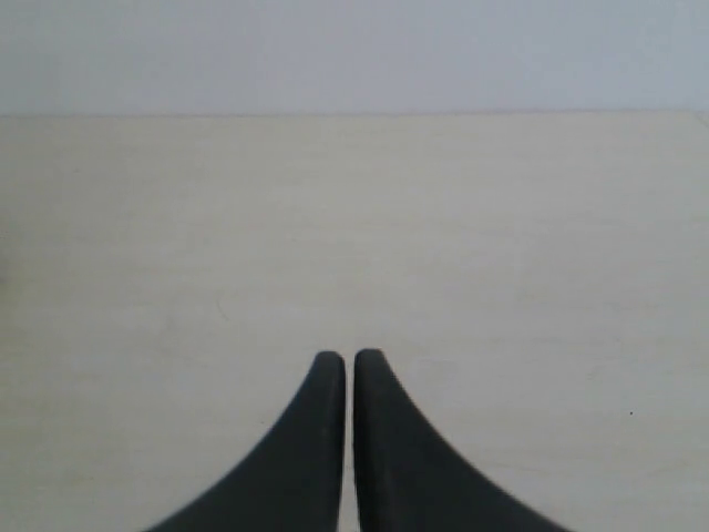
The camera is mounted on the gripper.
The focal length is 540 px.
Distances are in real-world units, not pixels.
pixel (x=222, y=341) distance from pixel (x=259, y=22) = 39cm
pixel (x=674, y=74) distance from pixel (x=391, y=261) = 43cm
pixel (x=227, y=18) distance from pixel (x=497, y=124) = 32cm
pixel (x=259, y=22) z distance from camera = 60cm
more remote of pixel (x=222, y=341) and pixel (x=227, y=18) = pixel (x=227, y=18)
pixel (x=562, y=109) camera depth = 65cm
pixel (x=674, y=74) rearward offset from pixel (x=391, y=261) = 19cm
